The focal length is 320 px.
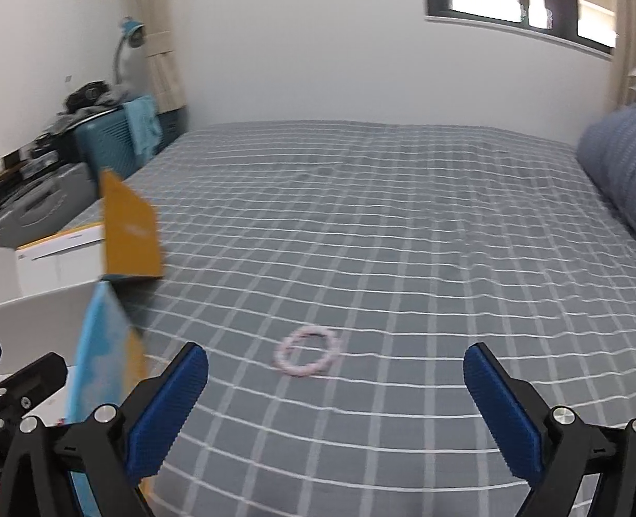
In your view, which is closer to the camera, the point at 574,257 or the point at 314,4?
the point at 574,257

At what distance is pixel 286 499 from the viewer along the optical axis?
20.8 cm

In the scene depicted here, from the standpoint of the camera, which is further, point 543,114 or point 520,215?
point 543,114

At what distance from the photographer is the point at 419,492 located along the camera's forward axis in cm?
20.1

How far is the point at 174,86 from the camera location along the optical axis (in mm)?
1057

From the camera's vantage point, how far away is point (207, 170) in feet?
3.008

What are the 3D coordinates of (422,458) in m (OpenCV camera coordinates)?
(0.087, 0.173, 0.226)

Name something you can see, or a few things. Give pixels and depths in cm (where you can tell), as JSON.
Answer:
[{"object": "bed cover", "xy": [409, 233], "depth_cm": 55.5}, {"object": "pale pink bead bracelet", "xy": [309, 351]}, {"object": "open white cardboard box", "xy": [17, 305]}]

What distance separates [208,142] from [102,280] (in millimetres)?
921

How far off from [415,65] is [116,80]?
1.234 m

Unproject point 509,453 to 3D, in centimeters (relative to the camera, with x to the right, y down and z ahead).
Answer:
(5.2, 5.4, 6.4)

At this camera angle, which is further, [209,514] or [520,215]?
[520,215]

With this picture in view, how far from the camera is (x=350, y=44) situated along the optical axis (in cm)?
90.4

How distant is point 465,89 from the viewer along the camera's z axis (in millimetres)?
877

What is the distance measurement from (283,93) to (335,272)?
2.863 feet

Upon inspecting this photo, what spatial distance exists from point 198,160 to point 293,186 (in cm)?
43.1

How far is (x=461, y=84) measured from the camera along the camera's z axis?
2.863 feet

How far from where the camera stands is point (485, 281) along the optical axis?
16.72 inches
